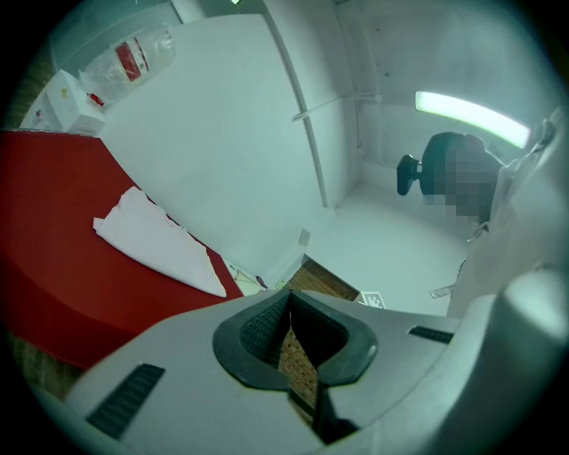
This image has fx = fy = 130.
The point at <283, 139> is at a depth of 1.043 metres.
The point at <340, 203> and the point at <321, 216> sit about 0.486 metres from each other.
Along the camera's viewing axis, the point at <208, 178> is 0.798 metres out.
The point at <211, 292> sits 0.496 metres from the camera.
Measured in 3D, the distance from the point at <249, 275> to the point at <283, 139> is 1.355 metres.
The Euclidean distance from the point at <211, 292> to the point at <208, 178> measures 0.707 metres.
